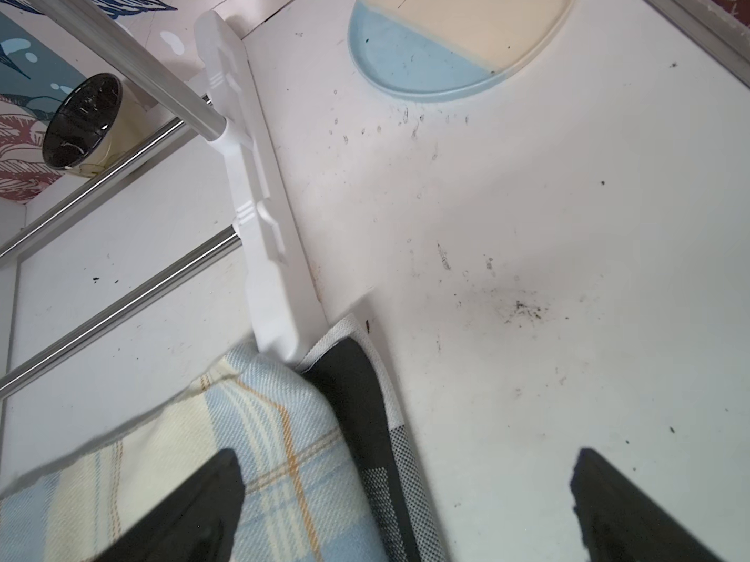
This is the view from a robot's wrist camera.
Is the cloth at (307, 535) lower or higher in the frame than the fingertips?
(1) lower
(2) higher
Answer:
(1)
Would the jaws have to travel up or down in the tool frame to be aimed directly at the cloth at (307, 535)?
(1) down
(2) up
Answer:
(1)
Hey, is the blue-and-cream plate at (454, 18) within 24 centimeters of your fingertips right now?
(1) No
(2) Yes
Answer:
(1)
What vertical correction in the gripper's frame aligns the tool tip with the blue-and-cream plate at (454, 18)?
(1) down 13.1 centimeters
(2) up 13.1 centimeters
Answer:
(2)
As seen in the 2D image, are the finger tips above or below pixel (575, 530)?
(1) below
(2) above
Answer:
(2)
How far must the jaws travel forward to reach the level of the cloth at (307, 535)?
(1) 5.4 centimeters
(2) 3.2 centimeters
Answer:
(1)
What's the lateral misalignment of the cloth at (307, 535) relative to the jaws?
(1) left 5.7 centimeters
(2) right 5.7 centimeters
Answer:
(1)
